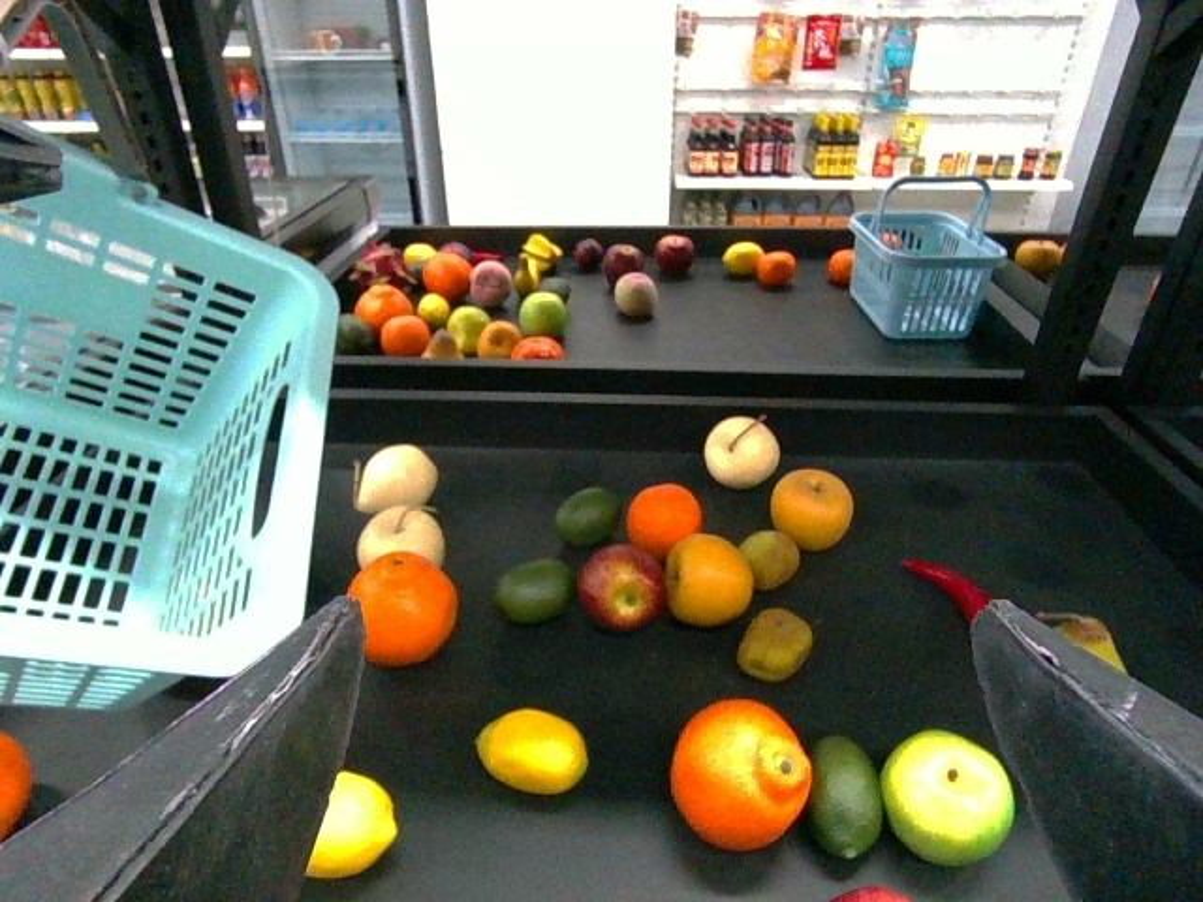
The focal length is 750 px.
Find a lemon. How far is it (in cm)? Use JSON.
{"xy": [532, 750], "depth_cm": 55.9}
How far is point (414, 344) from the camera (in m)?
1.268
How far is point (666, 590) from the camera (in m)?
0.719
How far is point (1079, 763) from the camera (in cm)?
8.1
